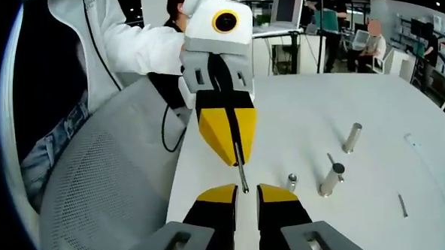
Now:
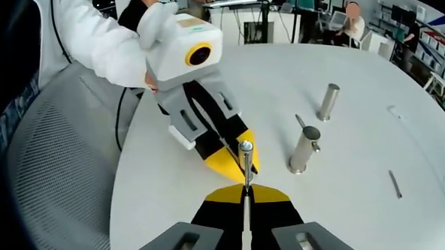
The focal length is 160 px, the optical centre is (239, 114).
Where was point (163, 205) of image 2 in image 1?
hidden
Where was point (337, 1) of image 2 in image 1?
[358, 18]
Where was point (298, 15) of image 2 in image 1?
[323, 37]
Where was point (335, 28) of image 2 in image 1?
[359, 48]
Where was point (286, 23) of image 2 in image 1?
[312, 47]
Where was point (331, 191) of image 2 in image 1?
[349, 210]
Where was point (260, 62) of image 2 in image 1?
[294, 96]
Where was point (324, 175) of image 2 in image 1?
[345, 198]
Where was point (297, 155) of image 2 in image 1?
[326, 183]
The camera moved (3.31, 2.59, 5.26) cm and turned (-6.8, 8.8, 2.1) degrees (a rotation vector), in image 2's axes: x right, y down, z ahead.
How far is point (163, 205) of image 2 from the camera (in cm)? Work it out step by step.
Match in image 1: hidden, so can't triangulate
Estimated depth ≈ 14.6 cm
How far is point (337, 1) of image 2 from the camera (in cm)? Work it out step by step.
Match in image 1: (358, 18)
Lens distortion: too large to triangulate
Estimated depth ≈ 338.0 cm
